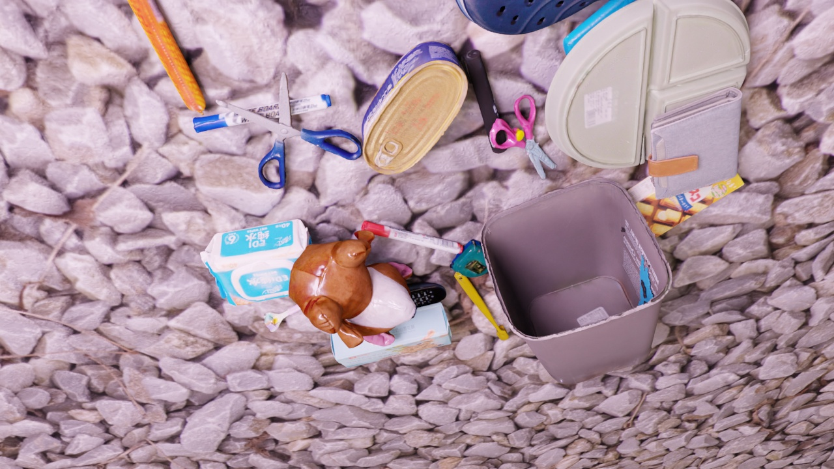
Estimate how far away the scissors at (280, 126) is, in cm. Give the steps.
Edges: (217, 101), (361, 154)
Physical size parallel to the image plane ~ 16.7 cm
Size in pixels = sqrt((361 - 217)**2 + (154 - 101)**2) = 153 px
Focal length ~ 600 px
Depth = focal length * physical size / size in pixels = 600 * 16.7 / 153 = 65.5 cm
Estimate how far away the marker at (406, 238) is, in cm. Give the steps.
Edges: (361, 225), (462, 249)
Physical size parallel to the image plane ~ 13.8 cm
Size in pixels = sqrt((462 - 361)**2 + (249 - 225)**2) = 104 px
Depth = focal length * physical size / size in pixels = 600 * 13.8 / 104 = 79.6 cm
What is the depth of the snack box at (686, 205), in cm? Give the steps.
Edges: (650, 228), (738, 174)
Physical size parallel to the image plane ~ 13.7 cm
Size in pixels = sqrt((738 - 650)**2 + (228 - 174)**2) = 103 px
Depth = focal length * physical size / size in pixels = 600 * 13.7 / 103 = 79.8 cm
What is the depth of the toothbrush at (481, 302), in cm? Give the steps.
Edges: (457, 272), (506, 339)
Physical size parallel to the image plane ~ 12.9 cm
Size in pixels = sqrt((506 - 457)**2 + (339 - 272)**2) = 83 px
Depth = focal length * physical size / size in pixels = 600 * 12.9 / 83 = 93.3 cm
